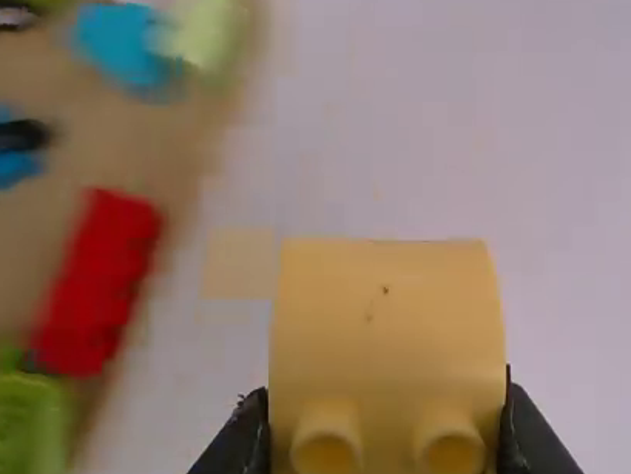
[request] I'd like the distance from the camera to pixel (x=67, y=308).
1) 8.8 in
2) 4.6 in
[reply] 1)
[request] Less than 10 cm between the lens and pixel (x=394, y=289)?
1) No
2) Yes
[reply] 2)
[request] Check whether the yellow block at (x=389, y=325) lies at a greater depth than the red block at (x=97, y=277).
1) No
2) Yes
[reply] 1)
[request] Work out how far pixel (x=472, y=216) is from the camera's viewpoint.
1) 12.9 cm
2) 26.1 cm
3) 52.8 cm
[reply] 2)
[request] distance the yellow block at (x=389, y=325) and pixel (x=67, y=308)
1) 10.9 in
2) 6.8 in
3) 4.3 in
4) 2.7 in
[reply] 2)
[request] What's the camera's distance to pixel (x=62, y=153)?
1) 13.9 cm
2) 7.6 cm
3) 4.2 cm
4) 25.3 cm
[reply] 4)
